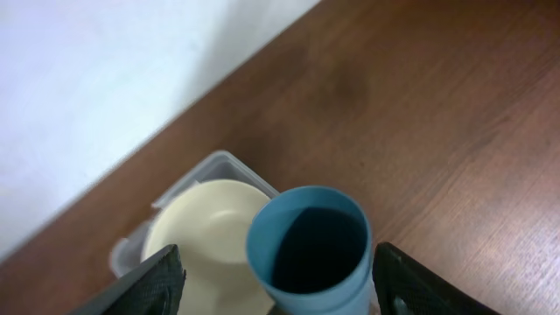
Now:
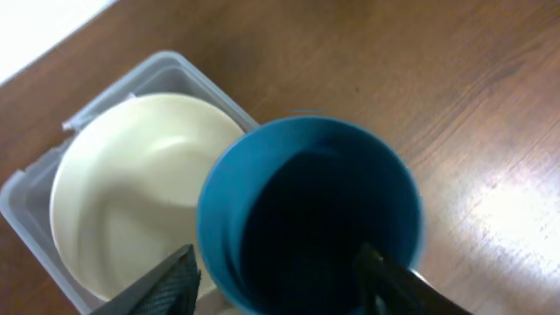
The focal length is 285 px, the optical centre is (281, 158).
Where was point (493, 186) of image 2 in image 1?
[489, 238]
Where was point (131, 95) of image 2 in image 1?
[197, 183]
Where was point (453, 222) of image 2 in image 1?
[457, 271]
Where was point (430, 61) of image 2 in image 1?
[418, 138]
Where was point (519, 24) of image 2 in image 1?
[488, 103]
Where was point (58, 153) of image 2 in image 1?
[148, 225]
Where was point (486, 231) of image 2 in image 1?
[489, 278]
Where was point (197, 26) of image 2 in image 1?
[238, 127]
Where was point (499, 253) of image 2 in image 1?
[505, 298]
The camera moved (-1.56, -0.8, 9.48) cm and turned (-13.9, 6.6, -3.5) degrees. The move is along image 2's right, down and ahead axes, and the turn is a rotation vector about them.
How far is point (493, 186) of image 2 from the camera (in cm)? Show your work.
In image 1: (489, 238)
Lens distortion: small
Without the rotation = (489, 238) rotated by (13.9, -6.6, 3.5) degrees = (433, 174)
Shift in x = 433 - 493 = -60 px
Pixels from centre = 433 - 281 = 152 px
Depth = (focal length * move right - pixels from centre * move ahead) / shift = (285 * (-1.56) - 152 * 9.48) / (-60) = (-444.6 - 1440.96) / (-60) = -1885.56 / (-60) = 31.4 cm
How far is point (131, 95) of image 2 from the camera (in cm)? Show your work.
In image 1: (197, 183)
Lens distortion: small
Without the rotation = (197, 183) rotated by (13.9, -6.6, 3.5) degrees = (159, 106)
Shift in x = 159 - 131 = 28 px
Pixels from centre = 159 - 281 = -122 px
Depth = (focal length * move right - pixels from centre * move ahead) / shift = (285 * (-1.56) - (-122) * 9.48) / 28 = (-444.6 - (-1156.56)) / 28 = 711.96 / 28 = 25.4 cm
